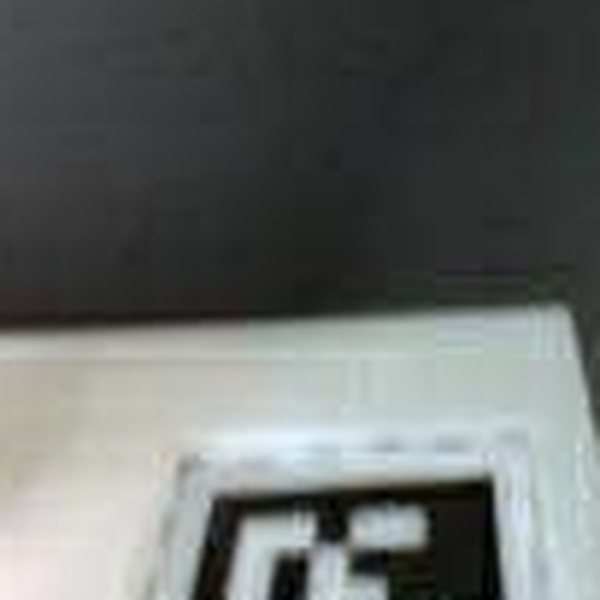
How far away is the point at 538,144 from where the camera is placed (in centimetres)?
11.8

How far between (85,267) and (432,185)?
0.04 meters

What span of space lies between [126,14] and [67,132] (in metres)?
0.01

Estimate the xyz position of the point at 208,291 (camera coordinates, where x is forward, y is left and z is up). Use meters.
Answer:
(0.125, 0.012, 0.001)

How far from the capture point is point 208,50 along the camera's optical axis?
12.0 centimetres

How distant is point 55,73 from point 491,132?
5.5 centimetres

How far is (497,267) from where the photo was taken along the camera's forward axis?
121mm

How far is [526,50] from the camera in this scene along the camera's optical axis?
0.12 meters

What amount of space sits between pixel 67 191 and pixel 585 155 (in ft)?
0.22

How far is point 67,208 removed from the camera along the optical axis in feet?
0.41

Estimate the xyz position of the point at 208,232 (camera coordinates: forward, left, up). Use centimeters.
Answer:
(12.4, 1.2, 0.5)

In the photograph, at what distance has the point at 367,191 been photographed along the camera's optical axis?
4.77 inches

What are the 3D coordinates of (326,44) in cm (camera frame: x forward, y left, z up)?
(11.8, -0.3, 1.8)

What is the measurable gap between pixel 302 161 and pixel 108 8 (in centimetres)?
2.6

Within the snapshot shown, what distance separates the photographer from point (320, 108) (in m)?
0.12

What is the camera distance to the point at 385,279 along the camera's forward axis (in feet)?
0.40

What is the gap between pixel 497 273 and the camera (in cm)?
12.1
